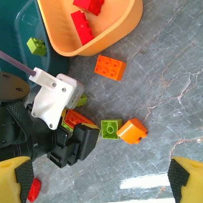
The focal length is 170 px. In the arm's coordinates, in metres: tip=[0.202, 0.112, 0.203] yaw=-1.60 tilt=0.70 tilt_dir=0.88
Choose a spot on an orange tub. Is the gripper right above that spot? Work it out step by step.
Orange tub: at (128, 21)
Where the gripper would land: (170, 119)
Gap right in the picture: about -0.046 m
Gap up in the picture: about 0.139 m
Picture right, in the arm's axes = (cos(yaw), sin(yaw)) = (cos(-1.60), sin(-1.60)) = (-0.029, -1.000)
Picture up, in the arm's axes = (-sin(yaw), cos(yaw)) = (1.000, -0.029)
Move = gap right * picture right + gap up * picture up = -0.046 * (-0.029, -1.000) + 0.139 * (1.000, -0.029) = (0.140, 0.042) m
New position = tip + move = (0.202, 0.112) + (0.140, 0.042) = (0.342, 0.154) m
Distance to move = sqrt(0.140^2 + 0.042^2) = 0.146 m
Lined up (within 0.02 m)? 0.146 >= 0.02, so no
